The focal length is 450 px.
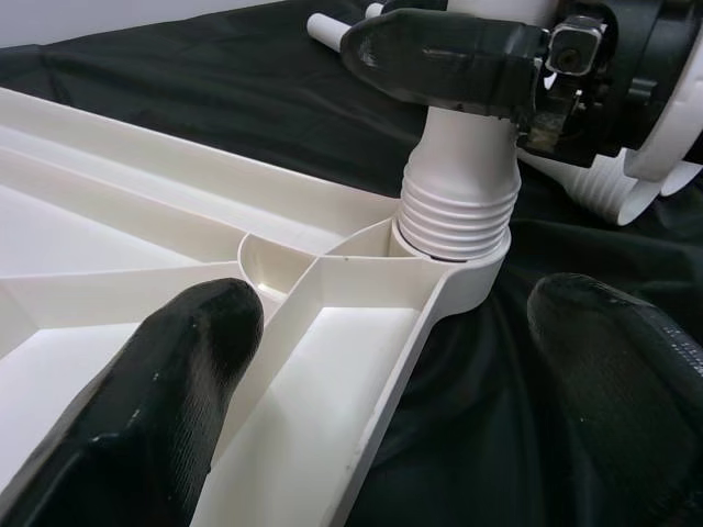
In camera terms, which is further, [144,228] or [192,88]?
[192,88]

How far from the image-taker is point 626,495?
7.0 centimetres

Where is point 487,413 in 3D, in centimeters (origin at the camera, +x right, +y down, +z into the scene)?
(5.1, 6.0, 17.6)

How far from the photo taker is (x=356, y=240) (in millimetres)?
195

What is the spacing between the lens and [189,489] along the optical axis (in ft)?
0.218

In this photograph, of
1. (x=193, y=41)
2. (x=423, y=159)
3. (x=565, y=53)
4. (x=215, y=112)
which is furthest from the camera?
(x=193, y=41)

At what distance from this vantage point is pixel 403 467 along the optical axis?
0.531ft

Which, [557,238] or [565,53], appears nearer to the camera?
[565,53]

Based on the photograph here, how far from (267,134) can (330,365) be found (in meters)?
0.212

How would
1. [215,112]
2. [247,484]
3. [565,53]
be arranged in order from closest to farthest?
[565,53] → [247,484] → [215,112]

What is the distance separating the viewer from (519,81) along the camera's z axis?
0.117 meters

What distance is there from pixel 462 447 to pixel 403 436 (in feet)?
0.074

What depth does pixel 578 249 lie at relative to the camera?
24.2cm

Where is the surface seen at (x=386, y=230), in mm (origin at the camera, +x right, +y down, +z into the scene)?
(13, -15, 202)

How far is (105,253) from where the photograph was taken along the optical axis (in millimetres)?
220

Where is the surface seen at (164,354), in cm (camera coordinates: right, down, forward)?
(-2.8, 1.3, 6.5)

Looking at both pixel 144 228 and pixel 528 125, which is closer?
pixel 528 125

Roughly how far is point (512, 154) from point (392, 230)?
59mm

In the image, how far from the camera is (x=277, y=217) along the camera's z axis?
0.792 ft

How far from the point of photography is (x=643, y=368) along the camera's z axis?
6.6cm

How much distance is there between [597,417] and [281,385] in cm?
11.5

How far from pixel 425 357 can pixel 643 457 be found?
0.130m

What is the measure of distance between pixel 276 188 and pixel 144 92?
214 millimetres
